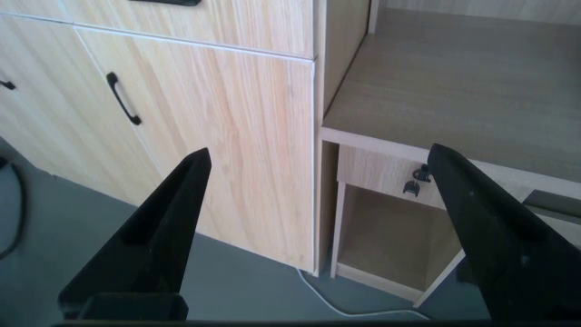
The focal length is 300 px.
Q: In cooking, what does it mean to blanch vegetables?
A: It means boiling them briefly and then cooling them quickly in ice water.
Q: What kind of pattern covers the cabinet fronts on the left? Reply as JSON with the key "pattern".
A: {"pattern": "wood grain"}
Q: Camera-to-spot at <435, 29> range? Answer in a sentence.
A: The depth is 25.0 inches.
Q: Which is closer: the pale cabinet door at <227, 118>, the spot at <37, 246>? Answer in a sentence.
A: The pale cabinet door at <227, 118> is closest.
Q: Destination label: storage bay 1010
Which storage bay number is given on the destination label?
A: The label gives storage bay 1010.
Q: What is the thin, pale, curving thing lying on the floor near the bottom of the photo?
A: A cable or cord
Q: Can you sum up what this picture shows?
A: A gripper's two dark fingers are held in front of light wooden furniture, with closed cabinets on the left and a desk-like surface over a small drawer unit on the right.
